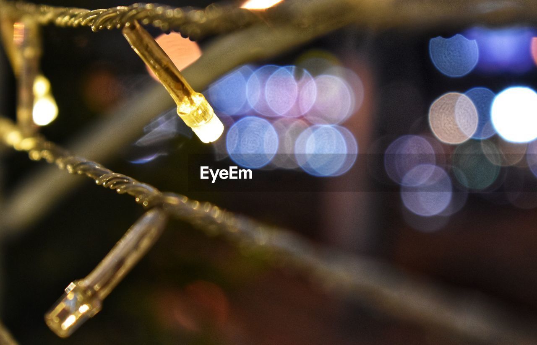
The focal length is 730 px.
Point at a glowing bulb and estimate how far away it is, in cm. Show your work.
Pixel: (175, 84)
Edge pixels: (129, 24), (217, 138)
Size in the image = sqrt((217 - 129)**2 + (138 - 24)**2) = 144 px
Physical size ~ 2.4 cm
Depth = focal length * physical size / size in the image = 730 * 2.4 / 144 = 12.2 cm
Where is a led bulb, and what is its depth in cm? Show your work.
Pixel: (105, 276)
Edge pixels: (53, 330), (164, 212)
Size in the image = sqrt((164 - 53)**2 + (330 - 212)**2) = 162 px
Physical size ~ 2.8 cm
Depth = focal length * physical size / size in the image = 730 * 2.8 / 162 = 12.6 cm
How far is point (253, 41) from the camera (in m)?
0.175
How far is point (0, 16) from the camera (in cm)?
17.5
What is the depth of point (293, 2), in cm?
14.3
